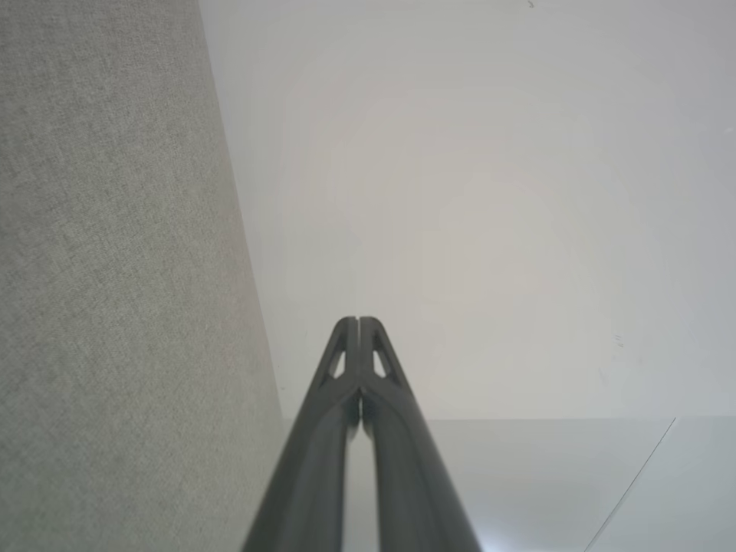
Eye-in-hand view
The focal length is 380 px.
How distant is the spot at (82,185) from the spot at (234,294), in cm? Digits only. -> 20.2
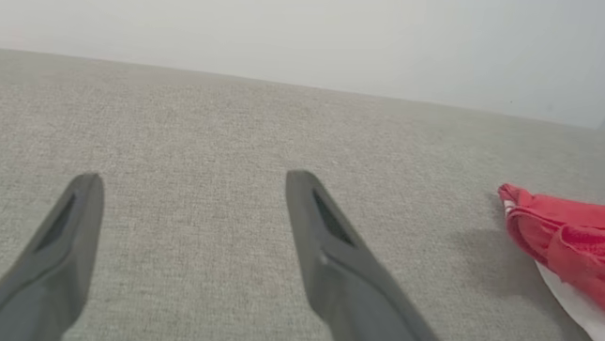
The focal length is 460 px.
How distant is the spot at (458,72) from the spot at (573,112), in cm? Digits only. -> 21.6
